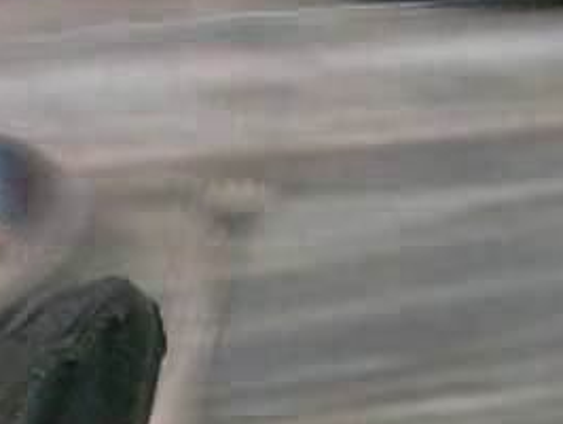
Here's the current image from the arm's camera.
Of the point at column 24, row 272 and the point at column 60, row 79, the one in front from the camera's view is the point at column 24, row 272.
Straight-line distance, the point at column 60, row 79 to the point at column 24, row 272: 20.6 cm.
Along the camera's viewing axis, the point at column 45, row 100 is 40.9 cm out.
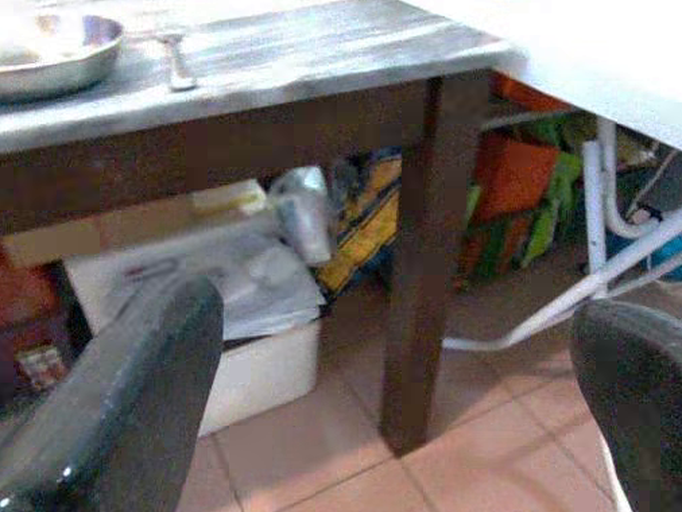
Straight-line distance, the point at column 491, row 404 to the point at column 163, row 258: 66.2 cm.
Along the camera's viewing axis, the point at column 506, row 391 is 106.1 cm out.
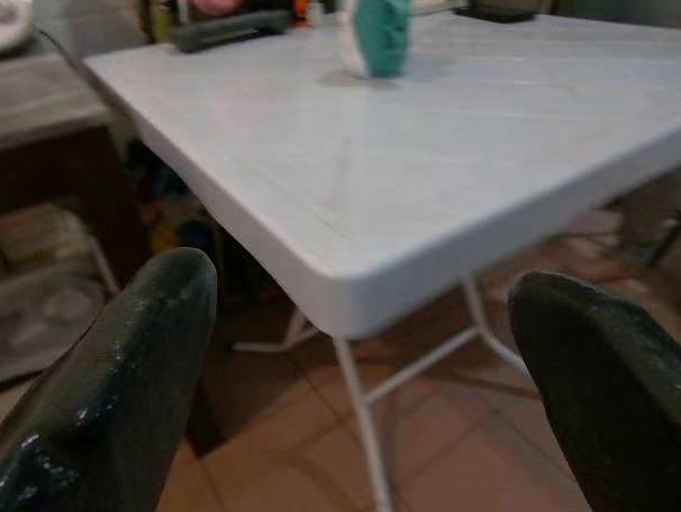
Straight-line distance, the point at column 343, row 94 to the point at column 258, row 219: 25.0 cm.
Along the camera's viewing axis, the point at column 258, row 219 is 29.8 cm out.
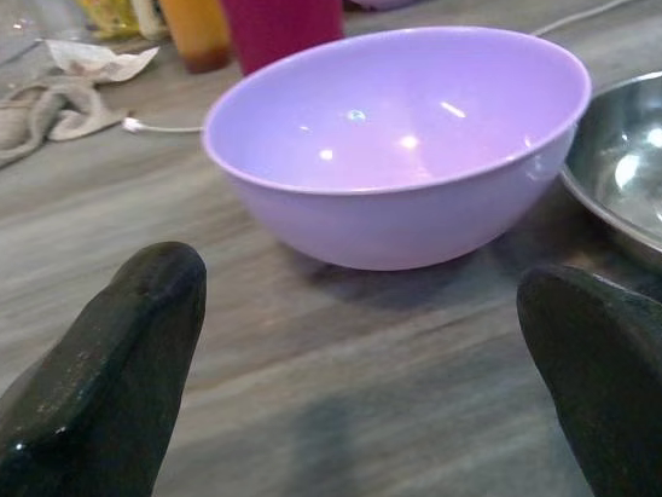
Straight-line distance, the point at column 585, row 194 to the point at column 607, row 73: 16.2 cm.
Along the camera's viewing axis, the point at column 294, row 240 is 16.7 cm out.
